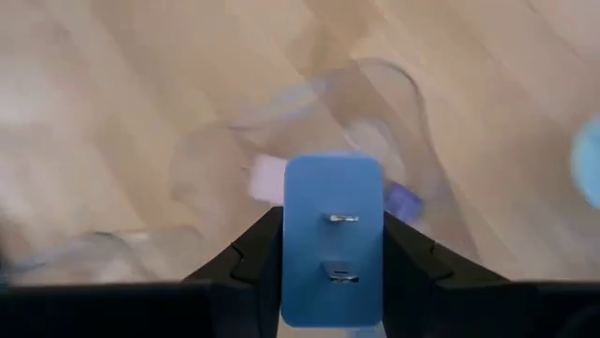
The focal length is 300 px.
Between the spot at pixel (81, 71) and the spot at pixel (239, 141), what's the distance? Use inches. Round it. 9 in
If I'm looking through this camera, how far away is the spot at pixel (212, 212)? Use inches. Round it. 12 in
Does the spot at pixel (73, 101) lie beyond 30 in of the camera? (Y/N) N
